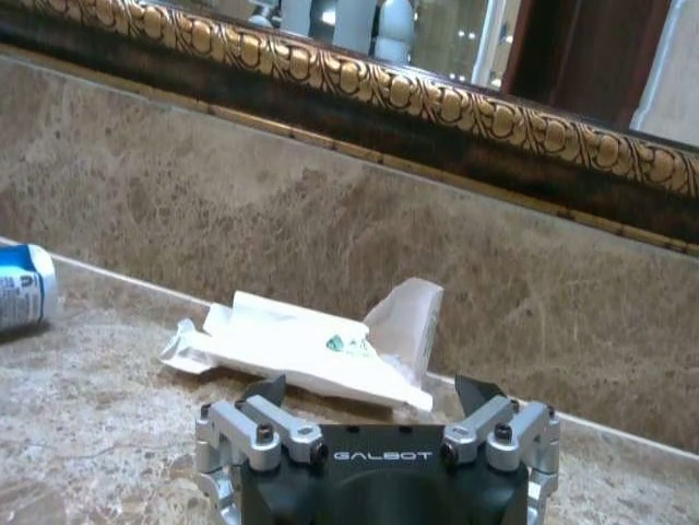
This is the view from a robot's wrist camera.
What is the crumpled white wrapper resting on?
A brown marble-patterned countertop
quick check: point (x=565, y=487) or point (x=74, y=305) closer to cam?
point (x=565, y=487)
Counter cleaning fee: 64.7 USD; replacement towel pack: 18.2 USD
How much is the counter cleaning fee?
64.7 USD
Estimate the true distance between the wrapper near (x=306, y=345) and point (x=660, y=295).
28.5cm
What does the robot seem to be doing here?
It seems to be reaching toward a crumpled white wrapper, perhaps to pick it up.
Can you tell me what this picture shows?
A robot gripper faces a crumpled white wrapper on a marble-patterned counter, with a blue and white cylindrical container at the left and an ornate framed mirror above.
